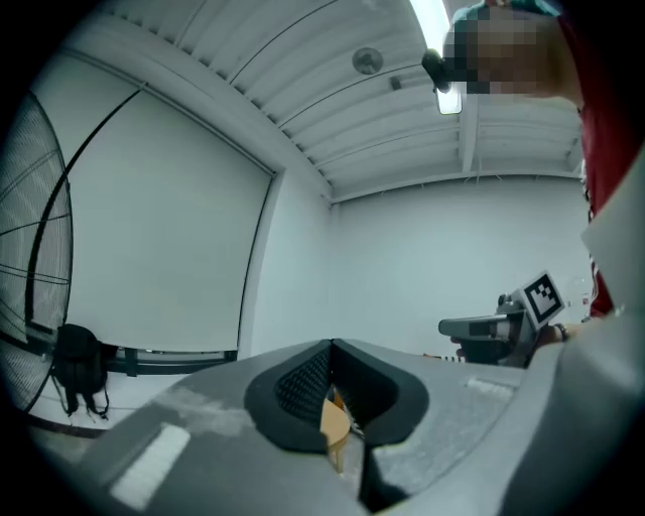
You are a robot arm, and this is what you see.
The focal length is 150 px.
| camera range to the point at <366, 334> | 1.6 meters |
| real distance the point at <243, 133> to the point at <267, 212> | 0.8 meters |
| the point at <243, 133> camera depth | 1.1 meters |
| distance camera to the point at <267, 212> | 1.5 meters |
